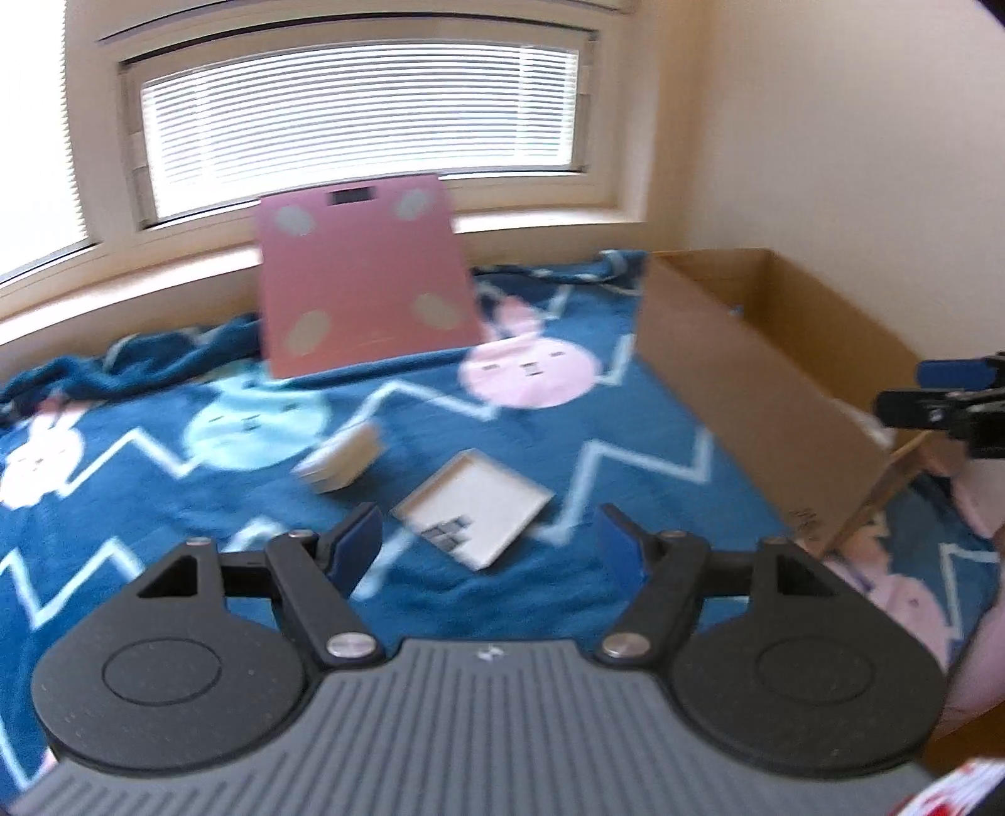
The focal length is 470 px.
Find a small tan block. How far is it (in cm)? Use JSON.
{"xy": [342, 464], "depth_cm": 33.5}
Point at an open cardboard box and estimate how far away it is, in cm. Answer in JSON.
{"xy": [754, 377], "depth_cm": 35.9}
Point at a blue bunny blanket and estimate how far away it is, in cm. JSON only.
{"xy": [189, 501], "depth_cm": 34.4}
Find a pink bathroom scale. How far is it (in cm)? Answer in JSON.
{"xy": [365, 275], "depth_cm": 53.5}
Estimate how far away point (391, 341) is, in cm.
52.5
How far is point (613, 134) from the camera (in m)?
0.676
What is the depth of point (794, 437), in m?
0.325
